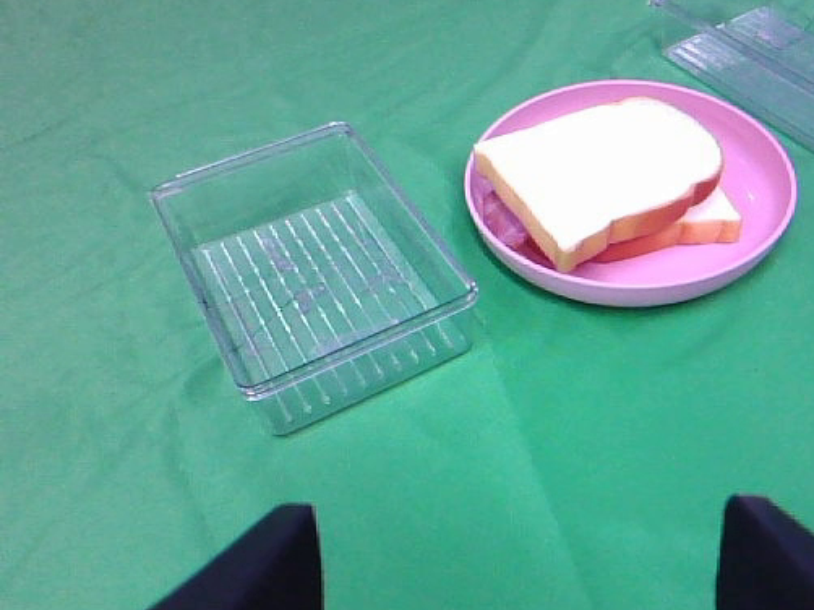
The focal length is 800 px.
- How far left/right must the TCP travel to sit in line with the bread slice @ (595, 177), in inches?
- Right: 2.1 in.
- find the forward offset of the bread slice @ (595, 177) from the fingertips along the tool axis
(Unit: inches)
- 15.3 in.
